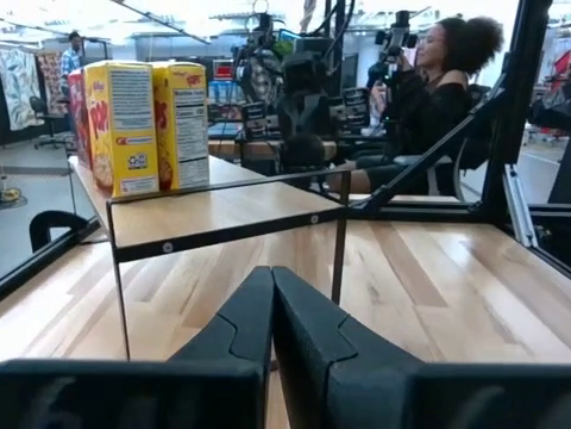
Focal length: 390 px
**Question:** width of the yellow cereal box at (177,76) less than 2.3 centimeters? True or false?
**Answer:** false

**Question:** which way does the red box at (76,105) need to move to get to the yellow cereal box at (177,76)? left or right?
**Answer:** right

